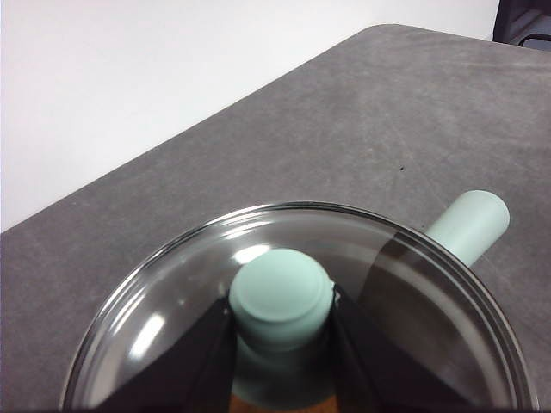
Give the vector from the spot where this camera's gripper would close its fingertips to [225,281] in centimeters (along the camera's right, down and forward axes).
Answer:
(-2.7, 0.5, 5.9)

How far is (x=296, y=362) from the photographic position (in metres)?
0.110

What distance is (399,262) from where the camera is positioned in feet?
0.577

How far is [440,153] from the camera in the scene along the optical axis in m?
0.456

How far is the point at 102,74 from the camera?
0.443 m

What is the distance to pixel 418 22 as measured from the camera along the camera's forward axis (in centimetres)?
87.1

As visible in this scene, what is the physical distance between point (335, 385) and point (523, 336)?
10.04 inches

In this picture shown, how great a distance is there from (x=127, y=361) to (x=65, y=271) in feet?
0.903

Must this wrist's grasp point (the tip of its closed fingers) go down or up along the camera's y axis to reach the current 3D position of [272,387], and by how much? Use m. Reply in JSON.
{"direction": "down", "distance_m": 0.022}

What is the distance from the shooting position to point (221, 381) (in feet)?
0.304

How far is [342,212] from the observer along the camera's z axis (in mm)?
192

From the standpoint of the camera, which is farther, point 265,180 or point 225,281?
point 265,180

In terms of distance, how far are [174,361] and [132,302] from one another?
9.3 centimetres

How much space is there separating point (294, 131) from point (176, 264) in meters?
0.374

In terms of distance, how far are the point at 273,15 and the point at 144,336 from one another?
0.538 meters

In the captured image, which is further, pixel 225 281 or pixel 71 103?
pixel 71 103

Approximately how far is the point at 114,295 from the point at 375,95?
1.629 feet

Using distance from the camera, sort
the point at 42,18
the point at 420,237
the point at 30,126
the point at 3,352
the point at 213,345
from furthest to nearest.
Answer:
the point at 30,126 > the point at 42,18 > the point at 3,352 > the point at 420,237 > the point at 213,345

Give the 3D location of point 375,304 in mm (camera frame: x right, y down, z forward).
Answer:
(42, 44, 175)

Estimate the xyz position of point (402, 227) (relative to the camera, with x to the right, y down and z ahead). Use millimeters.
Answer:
(55, 9, 180)

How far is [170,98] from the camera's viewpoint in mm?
517

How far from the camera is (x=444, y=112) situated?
51.8 cm

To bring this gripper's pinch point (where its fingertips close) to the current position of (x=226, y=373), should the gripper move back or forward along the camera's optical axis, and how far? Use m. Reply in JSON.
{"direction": "back", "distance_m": 0.026}

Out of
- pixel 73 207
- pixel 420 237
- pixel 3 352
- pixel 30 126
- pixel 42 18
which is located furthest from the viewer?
pixel 73 207

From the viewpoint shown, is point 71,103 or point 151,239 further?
point 71,103

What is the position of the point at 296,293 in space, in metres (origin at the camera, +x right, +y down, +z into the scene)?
(0.004, 0.024, 0.109)

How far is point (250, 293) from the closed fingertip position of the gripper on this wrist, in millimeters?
17
